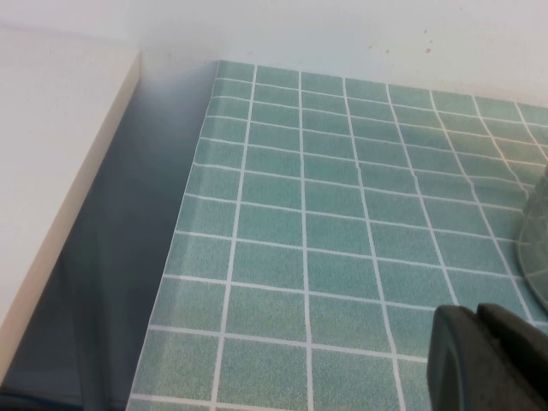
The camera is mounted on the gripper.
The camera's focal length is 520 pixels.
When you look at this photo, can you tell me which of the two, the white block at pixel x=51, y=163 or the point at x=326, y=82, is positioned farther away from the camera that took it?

The point at x=326, y=82 is further.

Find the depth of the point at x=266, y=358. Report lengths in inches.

About 11.3 inches from the camera.

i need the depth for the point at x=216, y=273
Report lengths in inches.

Estimated at 13.1 inches.

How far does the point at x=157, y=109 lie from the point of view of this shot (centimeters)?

About 62.0 centimeters from the camera.

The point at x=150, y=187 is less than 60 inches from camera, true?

Yes.

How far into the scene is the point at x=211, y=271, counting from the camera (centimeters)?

That's 33.4 centimeters.

